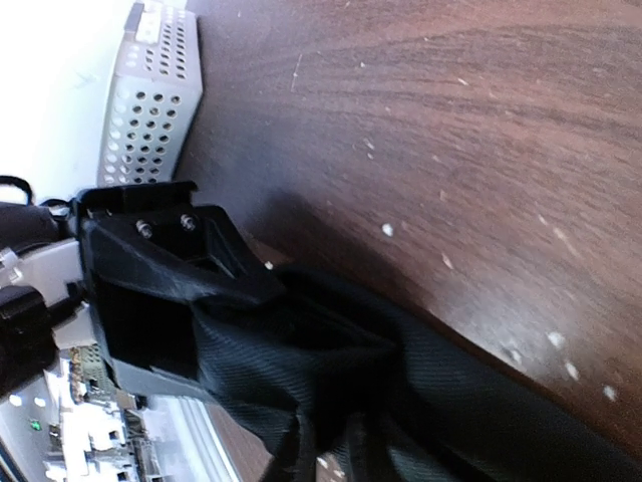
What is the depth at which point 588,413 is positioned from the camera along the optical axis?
48 millimetres

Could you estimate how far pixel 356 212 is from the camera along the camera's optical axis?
0.350 ft

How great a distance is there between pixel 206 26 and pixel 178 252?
29.1 centimetres

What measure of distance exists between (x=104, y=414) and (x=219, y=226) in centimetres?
390.2

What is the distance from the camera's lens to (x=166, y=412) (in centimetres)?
38.5

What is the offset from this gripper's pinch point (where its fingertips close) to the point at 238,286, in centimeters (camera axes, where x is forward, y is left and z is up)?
(1.1, 2.9, 4.0)

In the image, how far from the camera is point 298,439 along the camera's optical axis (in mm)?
73

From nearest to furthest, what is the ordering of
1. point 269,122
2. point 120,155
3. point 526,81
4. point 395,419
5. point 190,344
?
1. point 526,81
2. point 395,419
3. point 190,344
4. point 269,122
5. point 120,155

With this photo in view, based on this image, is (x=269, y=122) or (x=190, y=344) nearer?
(x=190, y=344)

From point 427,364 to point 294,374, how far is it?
0.03 m

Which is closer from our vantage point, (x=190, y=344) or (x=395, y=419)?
(x=395, y=419)

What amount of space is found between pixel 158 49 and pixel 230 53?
0.318 ft

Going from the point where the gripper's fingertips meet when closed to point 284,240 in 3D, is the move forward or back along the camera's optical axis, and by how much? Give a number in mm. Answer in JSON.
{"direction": "forward", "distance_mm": 49}

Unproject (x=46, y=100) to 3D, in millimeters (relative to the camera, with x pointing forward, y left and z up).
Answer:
(439, 509, 251)

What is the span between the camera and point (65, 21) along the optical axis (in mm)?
391

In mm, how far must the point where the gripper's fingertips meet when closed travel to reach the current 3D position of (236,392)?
30

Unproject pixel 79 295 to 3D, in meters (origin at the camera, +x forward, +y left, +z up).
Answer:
(0.129, 0.115, -0.027)

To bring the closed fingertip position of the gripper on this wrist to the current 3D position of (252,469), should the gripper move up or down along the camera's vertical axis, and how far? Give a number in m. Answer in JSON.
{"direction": "down", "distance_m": 0.084}

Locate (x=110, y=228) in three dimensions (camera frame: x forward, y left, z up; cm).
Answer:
(11.0, 8.0, 0.4)

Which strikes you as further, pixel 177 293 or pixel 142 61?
pixel 142 61

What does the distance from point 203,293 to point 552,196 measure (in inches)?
3.82

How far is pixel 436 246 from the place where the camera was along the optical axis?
8.2 cm

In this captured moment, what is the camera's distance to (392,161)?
0.10 m

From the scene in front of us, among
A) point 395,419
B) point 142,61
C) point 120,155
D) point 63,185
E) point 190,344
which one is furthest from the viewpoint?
point 63,185

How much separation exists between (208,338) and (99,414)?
3.95 meters

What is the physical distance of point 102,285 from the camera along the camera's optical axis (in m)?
0.11

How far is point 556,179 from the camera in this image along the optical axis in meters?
0.06
